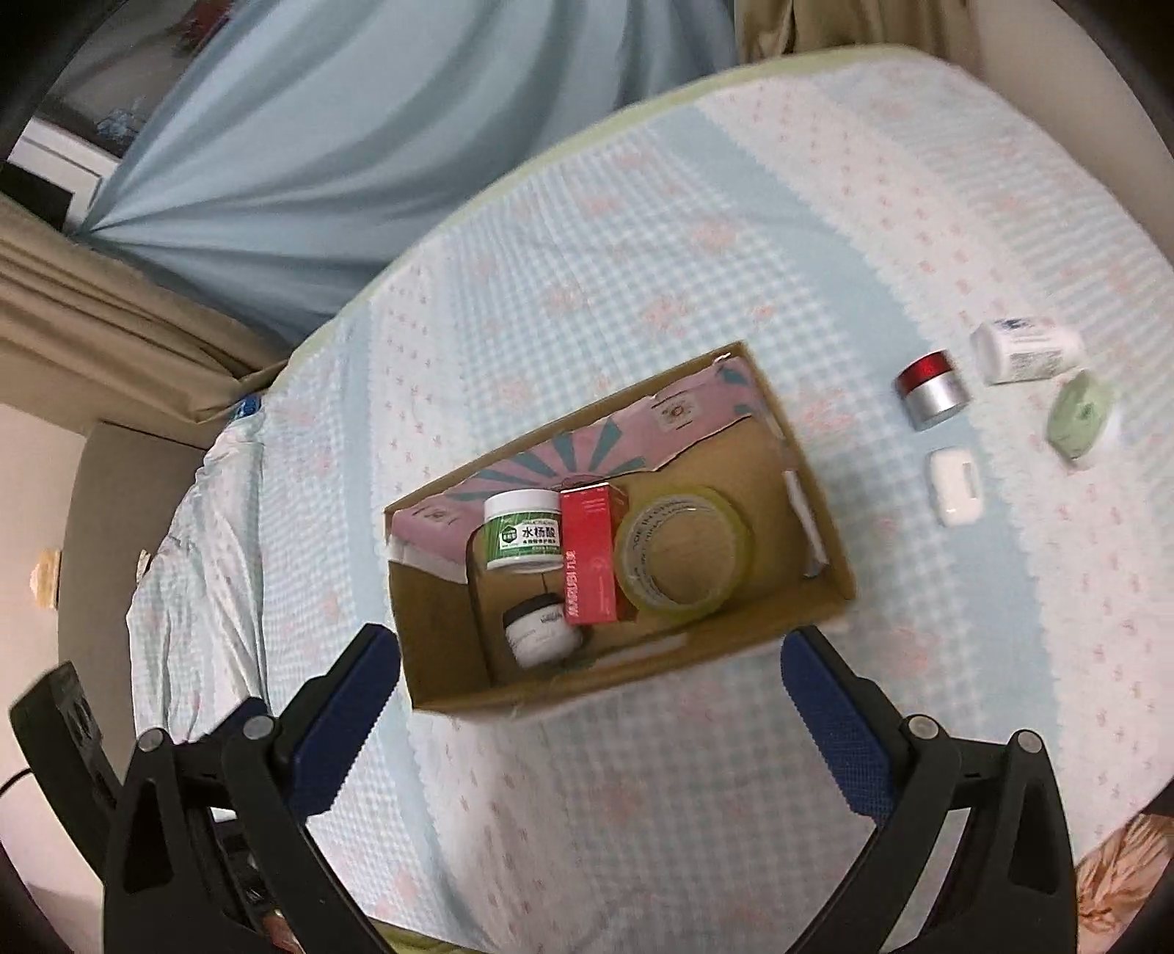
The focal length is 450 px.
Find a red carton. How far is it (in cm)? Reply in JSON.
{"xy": [589, 558], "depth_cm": 32.3}
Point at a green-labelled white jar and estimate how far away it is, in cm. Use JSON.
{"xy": [522, 541], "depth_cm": 33.0}
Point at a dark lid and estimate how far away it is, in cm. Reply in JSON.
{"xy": [532, 605], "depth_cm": 32.7}
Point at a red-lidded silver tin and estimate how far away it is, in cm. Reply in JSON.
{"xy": [932, 390], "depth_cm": 23.7}
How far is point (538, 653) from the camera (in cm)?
31.7
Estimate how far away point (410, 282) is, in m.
0.570
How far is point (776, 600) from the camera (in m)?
0.265
